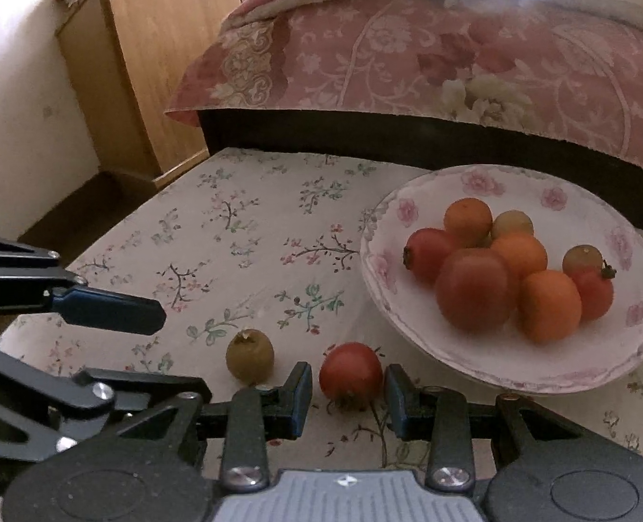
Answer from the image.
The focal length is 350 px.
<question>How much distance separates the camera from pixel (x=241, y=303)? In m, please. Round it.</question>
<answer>0.22 m.</answer>
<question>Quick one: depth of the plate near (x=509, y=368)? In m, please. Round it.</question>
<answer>0.14 m.</answer>
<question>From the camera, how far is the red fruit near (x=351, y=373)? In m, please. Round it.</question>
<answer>0.13 m.</answer>
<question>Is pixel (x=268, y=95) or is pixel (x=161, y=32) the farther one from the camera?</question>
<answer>Pixel (x=161, y=32).</answer>
